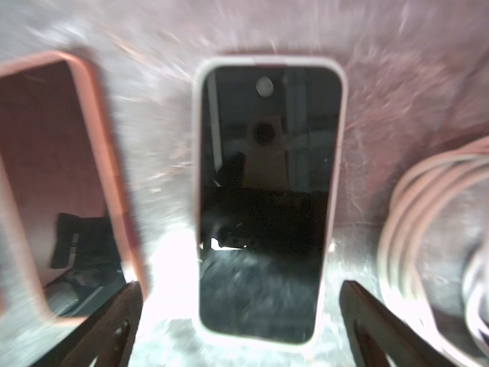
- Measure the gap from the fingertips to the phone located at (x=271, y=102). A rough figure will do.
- Around 9cm, I'd say.
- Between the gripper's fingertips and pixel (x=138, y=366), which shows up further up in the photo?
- In the photo, the gripper's fingertips appear further up.
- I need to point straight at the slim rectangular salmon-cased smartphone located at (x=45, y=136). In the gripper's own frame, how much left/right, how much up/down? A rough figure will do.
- Move 12cm to the left and 5cm up.
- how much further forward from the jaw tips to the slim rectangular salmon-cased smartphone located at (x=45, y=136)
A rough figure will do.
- 6cm more.
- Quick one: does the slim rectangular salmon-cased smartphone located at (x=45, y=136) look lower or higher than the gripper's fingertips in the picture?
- In the picture, the slim rectangular salmon-cased smartphone located at (x=45, y=136) appears higher than the gripper's fingertips.
